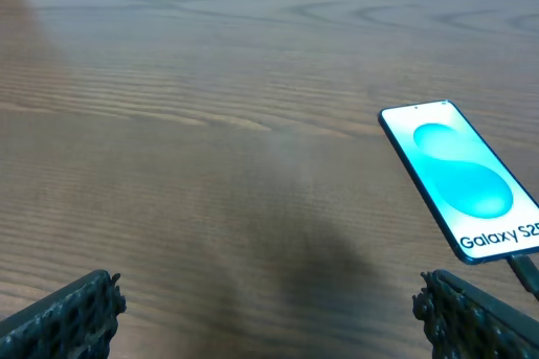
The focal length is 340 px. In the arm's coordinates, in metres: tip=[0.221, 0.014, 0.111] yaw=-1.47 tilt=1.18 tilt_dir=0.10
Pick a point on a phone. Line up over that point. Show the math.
Phone: at (496, 226)
Spot straight below the gripper: below the image
Error right in the image: about 0.163 m
Error up in the image: about 0.091 m
Image right, in the arm's axes = (cos(yaw), sin(yaw)) = (cos(-1.47), sin(-1.47)) = (0.101, -0.995)
Image up, in the arm's axes = (-sin(yaw), cos(yaw)) = (0.995, 0.101)
Move = error right * image right + error up * image up = 0.163 * (0.101, -0.995) + 0.091 * (0.995, 0.101) = (0.107, -0.153) m
New position = tip + move = (0.221, 0.014) + (0.107, -0.153) = (0.328, -0.139) m
Length of the move = sqrt(0.107^2 + (-0.153)^2) = 0.187 m
Lined up before moving (within 0.02 m)? 0.187 >= 0.02, so no
